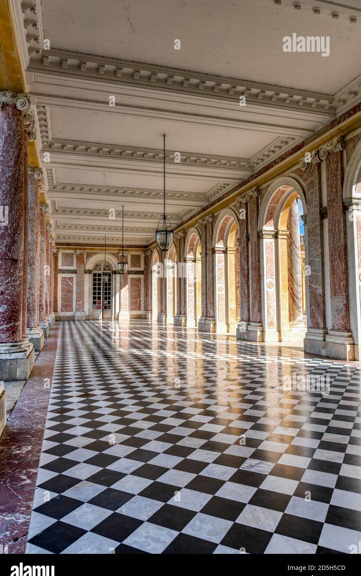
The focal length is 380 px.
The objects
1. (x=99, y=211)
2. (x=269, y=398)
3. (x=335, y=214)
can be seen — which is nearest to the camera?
(x=269, y=398)

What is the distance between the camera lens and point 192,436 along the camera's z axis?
4.00m

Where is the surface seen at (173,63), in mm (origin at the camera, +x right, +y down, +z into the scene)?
(-141, -4381, 7352)

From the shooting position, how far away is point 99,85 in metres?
7.61

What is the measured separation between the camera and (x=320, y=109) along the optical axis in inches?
359

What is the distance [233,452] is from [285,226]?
10.6 metres

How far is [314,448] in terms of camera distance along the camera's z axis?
368 centimetres

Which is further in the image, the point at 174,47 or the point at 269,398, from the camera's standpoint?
the point at 174,47

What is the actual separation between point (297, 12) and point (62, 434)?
7.05 metres

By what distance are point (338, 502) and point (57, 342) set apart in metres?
12.0

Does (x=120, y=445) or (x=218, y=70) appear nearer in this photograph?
(x=120, y=445)

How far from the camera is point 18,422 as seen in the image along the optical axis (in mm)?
4465

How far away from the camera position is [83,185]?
49.0 feet

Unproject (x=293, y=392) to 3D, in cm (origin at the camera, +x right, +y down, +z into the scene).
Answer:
(177, 163, 585)

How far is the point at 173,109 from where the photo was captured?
29.0ft

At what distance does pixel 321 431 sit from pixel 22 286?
543 cm

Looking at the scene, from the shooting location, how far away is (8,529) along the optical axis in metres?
2.32

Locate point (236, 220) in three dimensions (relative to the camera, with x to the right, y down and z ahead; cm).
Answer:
(219, -264, 1477)

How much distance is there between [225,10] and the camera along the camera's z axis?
592 centimetres

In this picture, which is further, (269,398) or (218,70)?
(218,70)

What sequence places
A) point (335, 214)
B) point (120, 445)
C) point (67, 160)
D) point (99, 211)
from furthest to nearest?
1. point (99, 211)
2. point (67, 160)
3. point (335, 214)
4. point (120, 445)

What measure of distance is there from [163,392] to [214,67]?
6332 millimetres

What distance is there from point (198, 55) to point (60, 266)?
73.7ft
